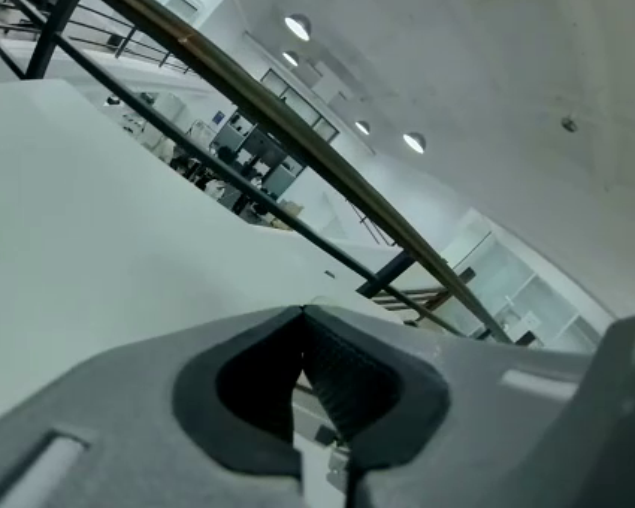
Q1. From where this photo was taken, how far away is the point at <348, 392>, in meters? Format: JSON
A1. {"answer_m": 0.089}

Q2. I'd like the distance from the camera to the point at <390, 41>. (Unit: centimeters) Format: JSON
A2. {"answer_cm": 269.7}

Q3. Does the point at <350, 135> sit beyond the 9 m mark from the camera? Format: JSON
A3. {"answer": false}

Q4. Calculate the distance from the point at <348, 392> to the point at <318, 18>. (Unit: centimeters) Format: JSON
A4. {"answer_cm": 550.6}

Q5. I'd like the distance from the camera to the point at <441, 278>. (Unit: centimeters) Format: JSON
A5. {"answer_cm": 95.6}

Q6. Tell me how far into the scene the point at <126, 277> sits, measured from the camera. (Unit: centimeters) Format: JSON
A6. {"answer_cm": 21.9}

